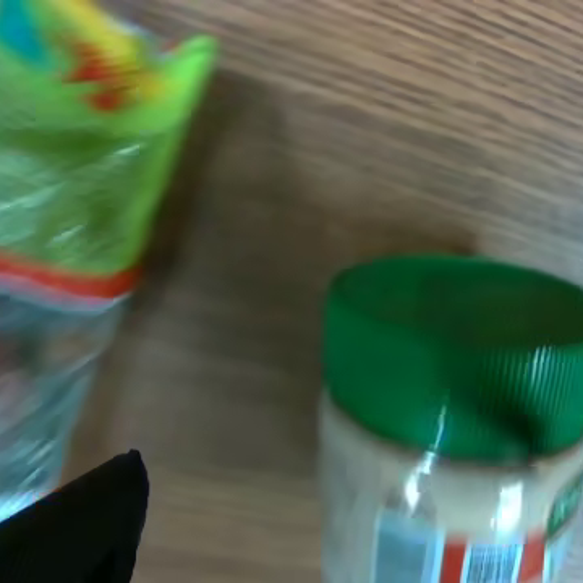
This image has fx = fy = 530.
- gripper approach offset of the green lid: 0.013 meters
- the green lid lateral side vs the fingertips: Right
